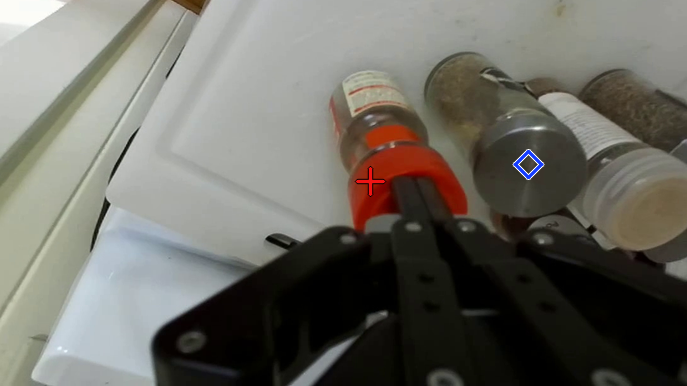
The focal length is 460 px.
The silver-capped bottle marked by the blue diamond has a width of 1.5 inches.
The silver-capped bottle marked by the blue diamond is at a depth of 7.3 inches.
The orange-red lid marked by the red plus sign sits 6.7 inches from the camera.
